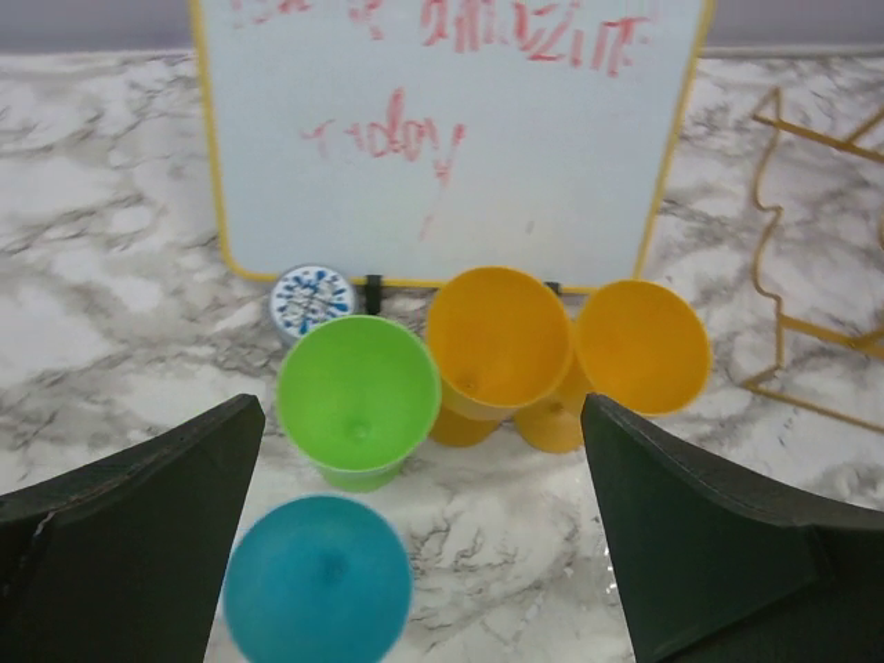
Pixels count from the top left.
Query: If a scanner bar swept this photo starting at its right side, which would it pass over later, the yellow cup at pixel (499, 328) or the green cup at pixel (357, 387)?
Result: The green cup
Query: In this frame rotated by 180 degrees, is the green cup at pixel (357, 387) to the right or left of the yellow cup at pixel (499, 328)?
Result: Right
